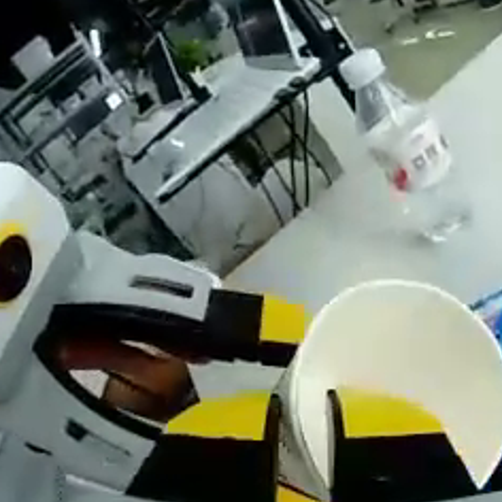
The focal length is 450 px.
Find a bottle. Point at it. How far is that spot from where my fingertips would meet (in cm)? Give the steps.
Where the fingertips would meet: pixel (328, 371), depth ≈ 12.8 cm
Bottle: pixel (405, 139), depth ≈ 33.2 cm
Forward = object depth − fingertip depth = 33.2 − 12.8 = 20.4 cm
Right of the fingertips ≈ 7.5 cm
Down from the fingertips ≈ -9.3 cm
Straight-line distance = √(forward² + right² + down²) = √(20.4² + 7.5² + (-9.3)²) = 23.6 cm
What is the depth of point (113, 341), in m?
0.183
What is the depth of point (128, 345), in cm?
18.9
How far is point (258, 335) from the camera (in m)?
0.167
